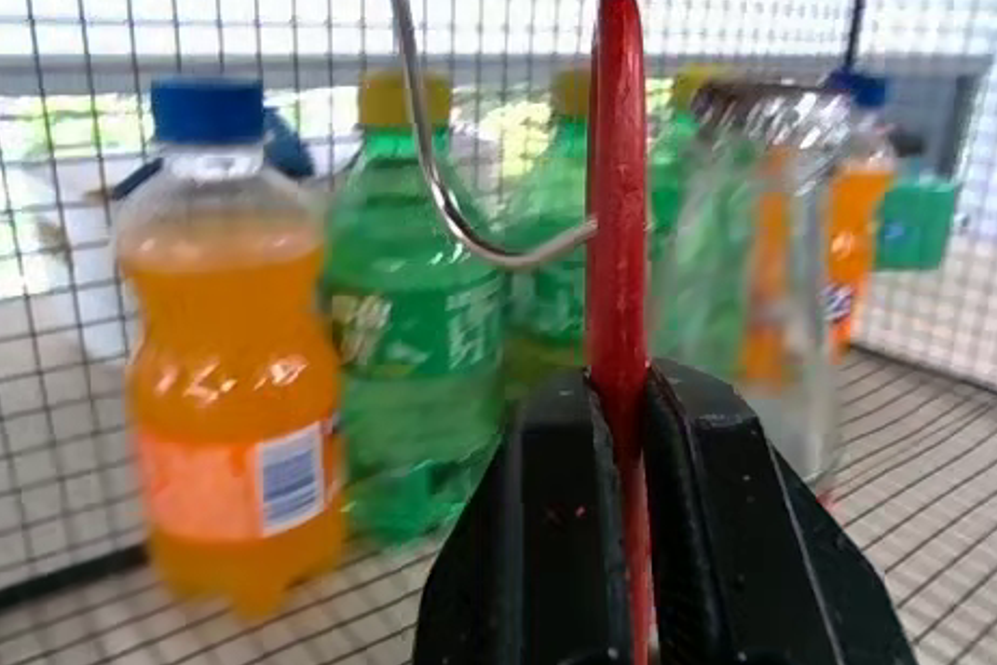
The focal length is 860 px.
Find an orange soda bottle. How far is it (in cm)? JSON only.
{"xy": [221, 238], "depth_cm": 23.1}
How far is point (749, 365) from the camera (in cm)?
16.3
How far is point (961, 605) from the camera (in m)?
0.302
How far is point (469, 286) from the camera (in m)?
0.271
